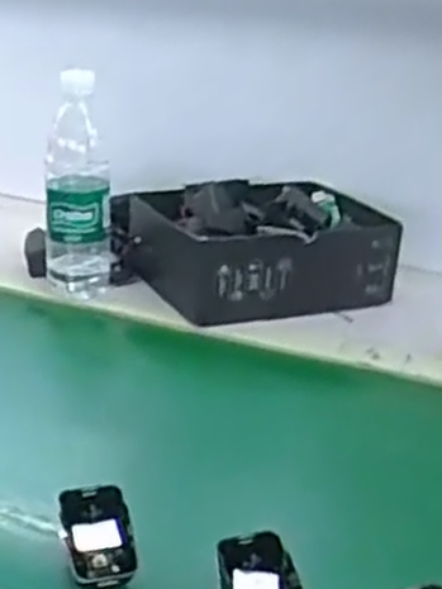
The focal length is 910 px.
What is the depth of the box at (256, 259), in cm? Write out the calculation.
Endpoints: (124, 263), (401, 235)
Actual size ≈ 30.1 cm
Size in pixels = sqrt((401 - 124)^2 + (263 - 235)^2) = 278 px
Depth = focal length * actual size / size in pixels = 910 * 30.1 / 278 = 98.5 cm
